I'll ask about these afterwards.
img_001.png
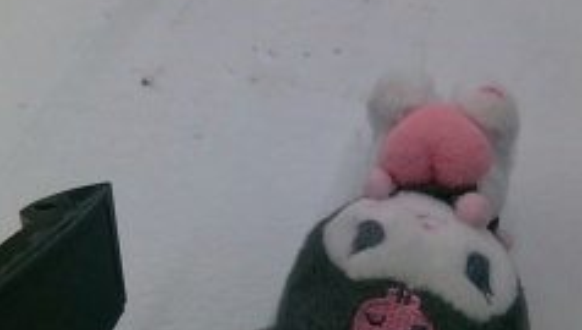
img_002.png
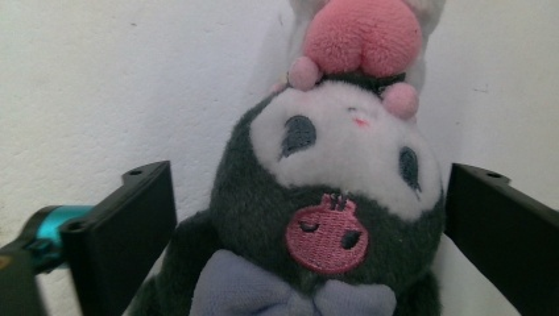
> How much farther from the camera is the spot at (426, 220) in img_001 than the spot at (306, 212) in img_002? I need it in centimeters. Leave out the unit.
7.0
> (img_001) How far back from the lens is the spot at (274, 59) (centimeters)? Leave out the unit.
24.8
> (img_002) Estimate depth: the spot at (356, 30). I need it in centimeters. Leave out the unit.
7.4
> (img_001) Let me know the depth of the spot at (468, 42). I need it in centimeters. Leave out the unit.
23.9
